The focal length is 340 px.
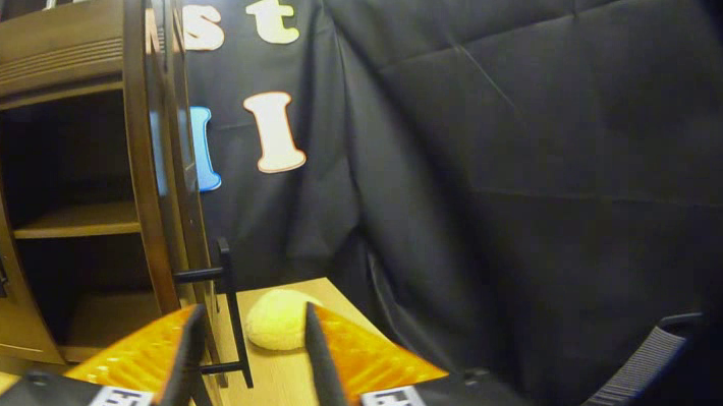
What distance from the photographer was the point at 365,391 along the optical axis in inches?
3.29

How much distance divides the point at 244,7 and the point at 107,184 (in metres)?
0.964

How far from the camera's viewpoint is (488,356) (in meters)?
0.765

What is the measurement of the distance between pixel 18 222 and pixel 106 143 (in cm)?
32.3

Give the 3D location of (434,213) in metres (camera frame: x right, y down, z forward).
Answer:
(0.203, 0.034, 0.892)

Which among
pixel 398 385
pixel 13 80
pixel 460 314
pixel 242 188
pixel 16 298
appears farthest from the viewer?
pixel 242 188

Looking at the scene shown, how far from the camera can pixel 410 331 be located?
3.343 feet

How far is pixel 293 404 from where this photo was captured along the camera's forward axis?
472mm

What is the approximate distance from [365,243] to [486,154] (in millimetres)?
661

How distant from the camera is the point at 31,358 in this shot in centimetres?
28.3

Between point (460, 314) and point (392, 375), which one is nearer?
point (392, 375)

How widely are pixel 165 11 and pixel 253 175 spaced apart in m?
0.782

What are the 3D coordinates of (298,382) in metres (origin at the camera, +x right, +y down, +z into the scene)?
(-0.087, 0.390, 0.535)

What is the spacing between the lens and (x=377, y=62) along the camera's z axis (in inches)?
36.61

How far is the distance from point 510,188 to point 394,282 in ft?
1.954

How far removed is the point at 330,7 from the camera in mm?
1124

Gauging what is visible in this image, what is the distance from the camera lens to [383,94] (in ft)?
3.233

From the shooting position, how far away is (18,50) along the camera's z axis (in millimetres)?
211

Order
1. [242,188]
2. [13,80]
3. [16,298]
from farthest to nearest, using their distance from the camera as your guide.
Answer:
[242,188] → [16,298] → [13,80]

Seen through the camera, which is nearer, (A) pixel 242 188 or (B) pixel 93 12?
(B) pixel 93 12

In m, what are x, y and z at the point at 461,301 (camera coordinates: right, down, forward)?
(0.291, 0.303, 0.841)

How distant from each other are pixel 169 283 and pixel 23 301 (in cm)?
43.2
